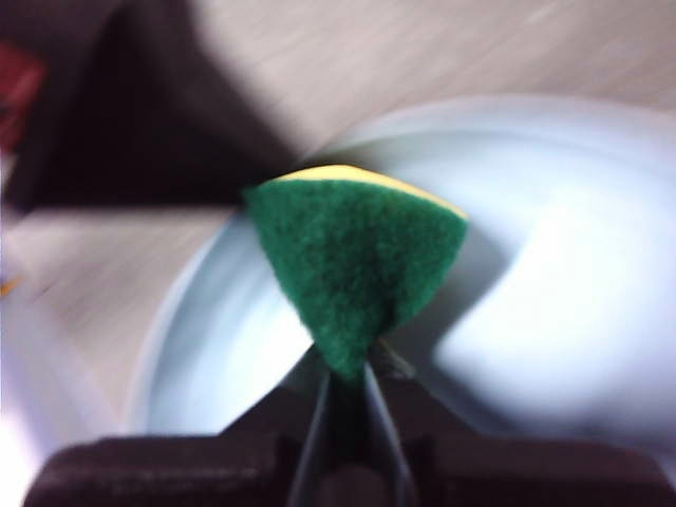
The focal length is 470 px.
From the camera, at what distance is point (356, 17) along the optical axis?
0.429m

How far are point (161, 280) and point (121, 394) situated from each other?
79 mm

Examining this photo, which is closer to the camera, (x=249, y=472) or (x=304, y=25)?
(x=249, y=472)

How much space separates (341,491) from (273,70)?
0.405 m

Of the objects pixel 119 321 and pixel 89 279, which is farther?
pixel 89 279

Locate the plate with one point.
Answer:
[569,275]

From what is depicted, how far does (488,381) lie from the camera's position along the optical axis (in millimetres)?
221

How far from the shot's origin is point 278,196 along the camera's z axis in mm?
127

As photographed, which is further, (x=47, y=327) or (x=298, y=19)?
(x=298, y=19)

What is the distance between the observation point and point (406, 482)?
71mm

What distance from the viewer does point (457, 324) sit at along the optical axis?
0.756ft

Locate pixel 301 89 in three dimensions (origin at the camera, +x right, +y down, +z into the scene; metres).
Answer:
(-0.038, -0.137, 0.400)

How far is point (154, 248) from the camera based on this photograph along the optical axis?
13.84 inches

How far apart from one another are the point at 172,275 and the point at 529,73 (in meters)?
0.291

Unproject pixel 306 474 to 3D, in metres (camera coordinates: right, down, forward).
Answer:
(-0.006, 0.036, 0.078)

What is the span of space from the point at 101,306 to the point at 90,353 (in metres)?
0.034

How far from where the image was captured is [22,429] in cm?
30.1

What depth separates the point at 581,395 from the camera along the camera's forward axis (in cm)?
20.9
